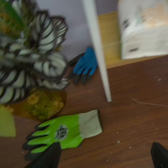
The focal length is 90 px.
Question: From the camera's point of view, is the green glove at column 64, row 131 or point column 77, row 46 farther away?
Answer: Point column 77, row 46.

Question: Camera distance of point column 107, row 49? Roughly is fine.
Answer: 197 millimeters.

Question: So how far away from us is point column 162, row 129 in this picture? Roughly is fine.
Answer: 218 millimeters.

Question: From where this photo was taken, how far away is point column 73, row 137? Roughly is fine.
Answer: 269 millimeters.

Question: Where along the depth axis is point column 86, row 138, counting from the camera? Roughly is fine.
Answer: 275 millimeters.

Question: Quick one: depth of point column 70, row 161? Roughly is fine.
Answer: 259 millimeters.

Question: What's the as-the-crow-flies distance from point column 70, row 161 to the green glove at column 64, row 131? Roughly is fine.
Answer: 77 millimeters.

